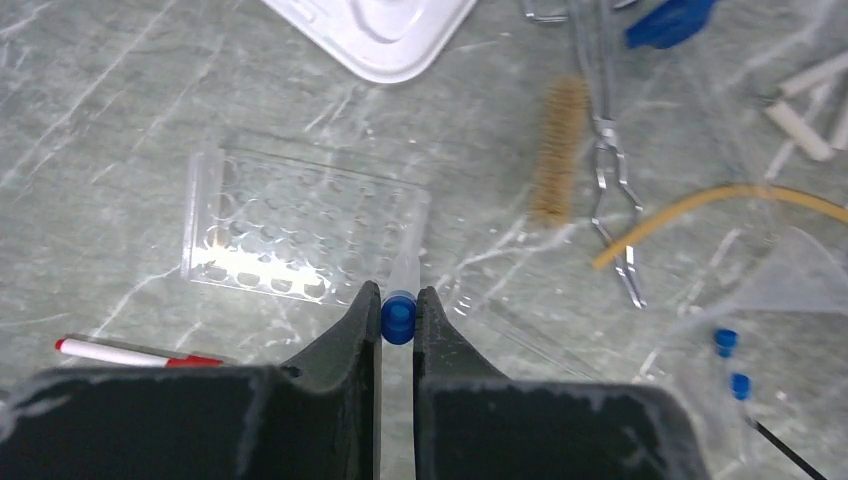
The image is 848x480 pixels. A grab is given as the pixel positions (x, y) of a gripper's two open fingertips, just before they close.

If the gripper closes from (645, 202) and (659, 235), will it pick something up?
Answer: Yes

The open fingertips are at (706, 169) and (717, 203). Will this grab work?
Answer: No

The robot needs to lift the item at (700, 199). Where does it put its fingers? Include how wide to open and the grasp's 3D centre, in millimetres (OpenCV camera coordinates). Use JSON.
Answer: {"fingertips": [[639, 204], [654, 239]], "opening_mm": 28, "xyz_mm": [151, -14, 289]}

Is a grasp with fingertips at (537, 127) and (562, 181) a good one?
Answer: No

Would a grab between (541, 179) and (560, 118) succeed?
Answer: No

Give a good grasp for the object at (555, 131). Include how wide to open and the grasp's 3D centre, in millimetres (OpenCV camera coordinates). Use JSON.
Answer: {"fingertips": [[520, 145], [580, 153]], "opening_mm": 39, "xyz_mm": [80, -58, 270]}

